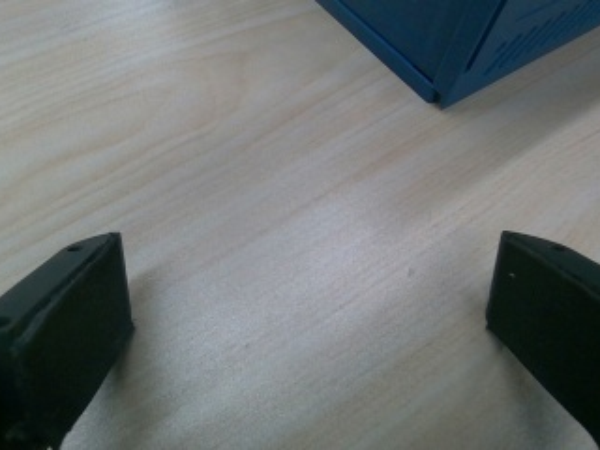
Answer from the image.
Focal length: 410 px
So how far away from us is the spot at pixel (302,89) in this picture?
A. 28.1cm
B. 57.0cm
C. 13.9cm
C.

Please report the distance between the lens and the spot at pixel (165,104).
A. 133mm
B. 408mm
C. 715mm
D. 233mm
A.

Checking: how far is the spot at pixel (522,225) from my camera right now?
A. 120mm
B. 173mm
A.

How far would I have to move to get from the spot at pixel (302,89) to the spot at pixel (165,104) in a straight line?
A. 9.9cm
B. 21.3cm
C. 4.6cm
C.

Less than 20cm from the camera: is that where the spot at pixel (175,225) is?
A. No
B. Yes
B.

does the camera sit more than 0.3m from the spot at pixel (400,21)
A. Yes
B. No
B.

